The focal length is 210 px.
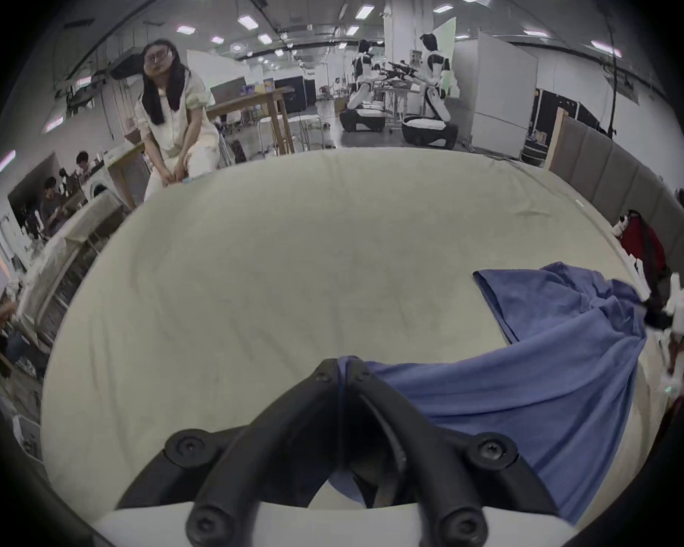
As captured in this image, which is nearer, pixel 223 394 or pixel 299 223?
pixel 223 394

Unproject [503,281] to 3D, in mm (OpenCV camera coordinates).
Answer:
(227, 12, 242)

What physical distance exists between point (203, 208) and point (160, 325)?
0.342 m

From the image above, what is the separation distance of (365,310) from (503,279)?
206 mm

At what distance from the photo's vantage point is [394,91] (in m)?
2.465

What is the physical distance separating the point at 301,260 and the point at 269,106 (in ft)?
4.576

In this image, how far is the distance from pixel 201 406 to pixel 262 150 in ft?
9.658

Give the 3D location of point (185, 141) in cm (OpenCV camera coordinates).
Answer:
(-76.3, -64.2, 71.6)

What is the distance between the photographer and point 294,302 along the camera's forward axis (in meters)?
0.253

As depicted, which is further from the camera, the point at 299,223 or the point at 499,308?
the point at 299,223

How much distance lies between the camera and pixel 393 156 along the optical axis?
60.1 cm

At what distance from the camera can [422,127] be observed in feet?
6.719

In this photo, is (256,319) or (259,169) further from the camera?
(259,169)

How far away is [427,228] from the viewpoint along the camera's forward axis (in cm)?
33.7

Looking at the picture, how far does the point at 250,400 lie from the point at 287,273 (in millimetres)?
169

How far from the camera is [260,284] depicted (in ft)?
0.897

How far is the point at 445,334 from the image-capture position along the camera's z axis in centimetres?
21.2

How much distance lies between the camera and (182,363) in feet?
0.641

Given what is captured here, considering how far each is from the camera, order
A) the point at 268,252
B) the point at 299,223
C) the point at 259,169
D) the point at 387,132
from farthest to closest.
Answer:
the point at 387,132
the point at 259,169
the point at 299,223
the point at 268,252

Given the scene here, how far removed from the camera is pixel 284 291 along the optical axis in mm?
264

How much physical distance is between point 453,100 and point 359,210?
351.4 cm

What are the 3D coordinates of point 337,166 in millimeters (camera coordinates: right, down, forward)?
(-12, -298, 545)

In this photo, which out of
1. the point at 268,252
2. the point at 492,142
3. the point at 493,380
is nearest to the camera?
the point at 493,380
